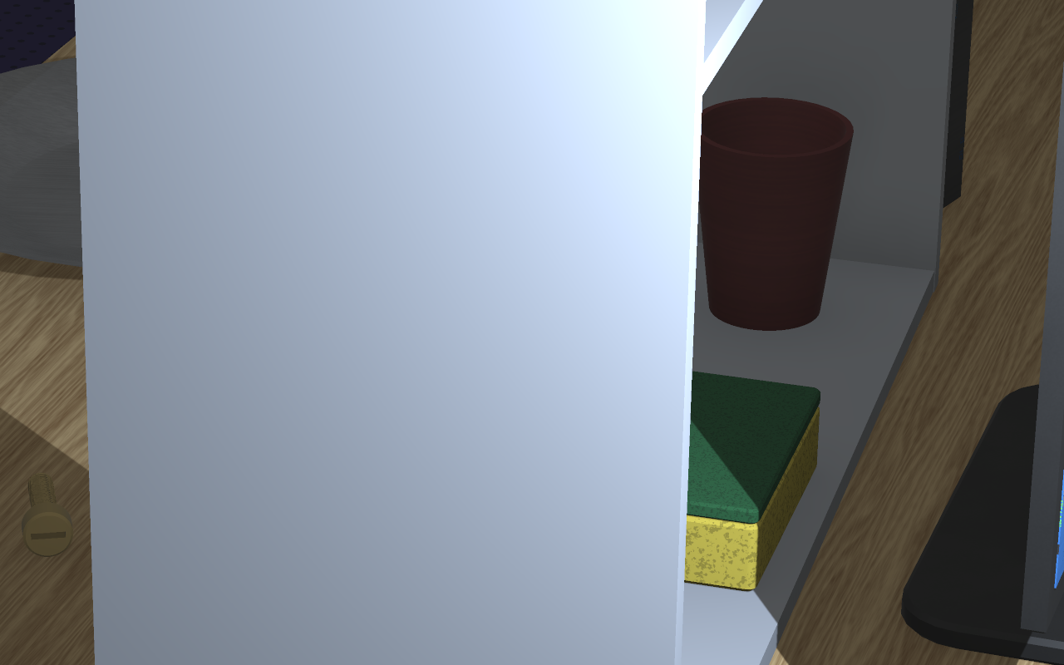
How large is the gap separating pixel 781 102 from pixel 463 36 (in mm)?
521

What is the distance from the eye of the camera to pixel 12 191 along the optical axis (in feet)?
6.100

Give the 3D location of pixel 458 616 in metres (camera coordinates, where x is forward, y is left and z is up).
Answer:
(1.312, 0.024, -0.091)

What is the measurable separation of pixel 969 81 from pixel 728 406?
0.492 meters

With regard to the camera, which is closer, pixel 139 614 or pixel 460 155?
pixel 460 155

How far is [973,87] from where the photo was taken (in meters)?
2.011

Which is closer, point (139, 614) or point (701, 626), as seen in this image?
point (139, 614)

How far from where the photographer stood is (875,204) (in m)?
1.775

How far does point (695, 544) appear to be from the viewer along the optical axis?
150.5 centimetres

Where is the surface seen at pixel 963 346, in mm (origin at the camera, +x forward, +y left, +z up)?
(1734, -183, -6)

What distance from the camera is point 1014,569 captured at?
5.018 ft

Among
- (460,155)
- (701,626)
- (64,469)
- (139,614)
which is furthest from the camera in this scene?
(64,469)

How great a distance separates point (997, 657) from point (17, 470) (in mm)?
397

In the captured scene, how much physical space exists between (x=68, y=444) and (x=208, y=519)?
1.059 ft

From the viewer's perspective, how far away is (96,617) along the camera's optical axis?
134.8 cm

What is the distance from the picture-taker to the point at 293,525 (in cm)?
131.4

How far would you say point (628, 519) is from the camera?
50.46 inches
